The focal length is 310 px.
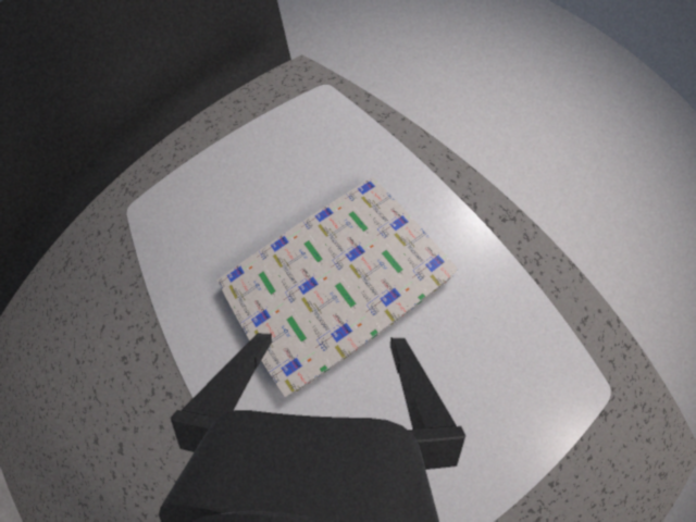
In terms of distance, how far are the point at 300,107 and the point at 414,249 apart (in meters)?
0.316

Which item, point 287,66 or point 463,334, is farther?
point 287,66

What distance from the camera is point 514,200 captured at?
4.164ft

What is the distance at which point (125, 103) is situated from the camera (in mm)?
427

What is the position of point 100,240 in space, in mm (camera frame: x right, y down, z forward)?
(-421, -34, 407)

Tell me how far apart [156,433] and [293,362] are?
21.7 cm

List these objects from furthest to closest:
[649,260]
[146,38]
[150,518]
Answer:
[649,260] → [146,38] → [150,518]

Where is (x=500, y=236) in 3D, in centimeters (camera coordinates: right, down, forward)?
(19.4, -3.1, 35.9)

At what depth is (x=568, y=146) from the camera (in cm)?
138.5

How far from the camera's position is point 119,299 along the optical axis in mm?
364

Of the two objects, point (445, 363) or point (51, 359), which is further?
point (51, 359)

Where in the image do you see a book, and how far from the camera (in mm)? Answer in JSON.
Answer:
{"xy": [334, 283], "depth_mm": 327}

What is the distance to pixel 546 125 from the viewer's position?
1.449 m

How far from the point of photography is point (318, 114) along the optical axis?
456mm

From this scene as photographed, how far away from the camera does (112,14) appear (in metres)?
0.281

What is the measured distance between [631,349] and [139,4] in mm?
916

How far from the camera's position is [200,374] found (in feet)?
1.043

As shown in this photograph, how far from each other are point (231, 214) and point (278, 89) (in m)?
0.273
